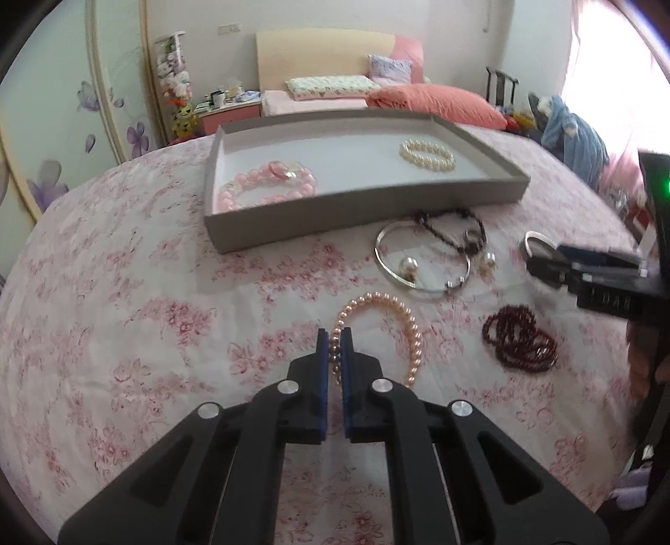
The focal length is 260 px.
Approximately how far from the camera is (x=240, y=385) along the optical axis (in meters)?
0.116

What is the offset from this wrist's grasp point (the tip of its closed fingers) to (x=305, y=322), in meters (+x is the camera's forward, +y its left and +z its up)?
(0.011, 0.016, 0.008)

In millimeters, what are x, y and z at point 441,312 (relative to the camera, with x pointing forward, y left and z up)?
(148, -66, -24)

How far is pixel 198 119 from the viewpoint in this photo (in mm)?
1477

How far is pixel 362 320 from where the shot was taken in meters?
0.144

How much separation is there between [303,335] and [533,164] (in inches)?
19.77

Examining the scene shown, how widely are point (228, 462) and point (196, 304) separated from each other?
11.4cm

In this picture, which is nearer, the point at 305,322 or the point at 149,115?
the point at 305,322

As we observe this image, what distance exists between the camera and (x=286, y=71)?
5.094 ft

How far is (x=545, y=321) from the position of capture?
0.141 metres

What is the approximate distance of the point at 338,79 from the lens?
1.566 metres

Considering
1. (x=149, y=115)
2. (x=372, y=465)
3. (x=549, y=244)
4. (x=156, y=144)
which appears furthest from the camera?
(x=156, y=144)

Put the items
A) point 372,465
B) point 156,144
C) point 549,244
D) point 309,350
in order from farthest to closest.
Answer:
point 156,144 → point 549,244 → point 309,350 → point 372,465

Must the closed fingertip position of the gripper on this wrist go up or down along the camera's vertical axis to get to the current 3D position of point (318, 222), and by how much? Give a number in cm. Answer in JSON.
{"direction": "up", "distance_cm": 7.0}

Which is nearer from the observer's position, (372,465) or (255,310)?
(372,465)

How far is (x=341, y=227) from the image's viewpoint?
7.42 inches

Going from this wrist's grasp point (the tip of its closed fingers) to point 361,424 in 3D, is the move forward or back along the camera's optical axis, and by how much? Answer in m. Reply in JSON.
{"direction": "back", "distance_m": 0.071}

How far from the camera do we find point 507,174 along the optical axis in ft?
0.811

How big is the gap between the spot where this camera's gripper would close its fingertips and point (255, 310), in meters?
0.050

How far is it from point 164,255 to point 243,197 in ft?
0.274

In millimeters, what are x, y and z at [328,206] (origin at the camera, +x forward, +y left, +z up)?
(168, 4, 45)

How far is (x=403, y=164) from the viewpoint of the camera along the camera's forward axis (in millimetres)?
263

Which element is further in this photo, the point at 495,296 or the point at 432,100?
the point at 432,100

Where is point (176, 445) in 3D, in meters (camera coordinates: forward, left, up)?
(0.044, 0.039, -0.042)

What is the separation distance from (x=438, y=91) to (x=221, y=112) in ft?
4.694

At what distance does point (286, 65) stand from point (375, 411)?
7.395ft

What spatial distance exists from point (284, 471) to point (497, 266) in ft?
0.650
